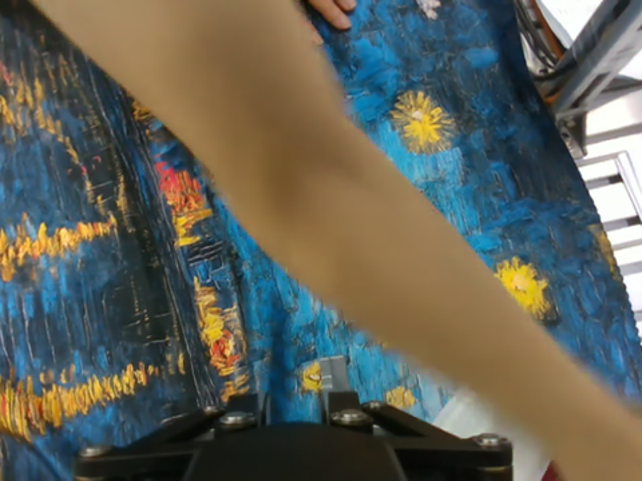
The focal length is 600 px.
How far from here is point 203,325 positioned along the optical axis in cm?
52.6

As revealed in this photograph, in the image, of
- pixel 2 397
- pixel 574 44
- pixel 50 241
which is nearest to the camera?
pixel 574 44

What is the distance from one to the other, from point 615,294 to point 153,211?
407mm

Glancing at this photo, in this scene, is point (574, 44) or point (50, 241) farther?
point (50, 241)

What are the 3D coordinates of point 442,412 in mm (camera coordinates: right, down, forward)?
(98, 140, 498)

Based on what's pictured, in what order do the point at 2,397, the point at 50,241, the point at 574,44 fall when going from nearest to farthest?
the point at 574,44
the point at 2,397
the point at 50,241

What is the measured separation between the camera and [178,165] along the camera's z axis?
21.83 inches

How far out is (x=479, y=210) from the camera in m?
0.536

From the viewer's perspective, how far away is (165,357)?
1.713 ft

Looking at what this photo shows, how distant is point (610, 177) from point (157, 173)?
405 millimetres

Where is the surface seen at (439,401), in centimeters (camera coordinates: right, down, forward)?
(9.8, 13.4, 50.9)

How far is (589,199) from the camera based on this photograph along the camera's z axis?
529 mm

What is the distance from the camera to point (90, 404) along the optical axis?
20.36 inches

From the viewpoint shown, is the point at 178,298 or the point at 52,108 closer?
the point at 178,298

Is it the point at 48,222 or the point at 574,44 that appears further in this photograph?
the point at 48,222

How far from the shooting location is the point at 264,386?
1.644 feet

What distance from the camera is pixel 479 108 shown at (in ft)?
1.813

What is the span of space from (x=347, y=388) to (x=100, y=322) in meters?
0.225

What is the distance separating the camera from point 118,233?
0.545 metres

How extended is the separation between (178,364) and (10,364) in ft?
0.488

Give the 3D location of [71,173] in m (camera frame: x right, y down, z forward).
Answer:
(-0.232, -0.063, 0.557)

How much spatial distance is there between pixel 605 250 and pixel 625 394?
0.119 m

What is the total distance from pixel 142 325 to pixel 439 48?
370mm
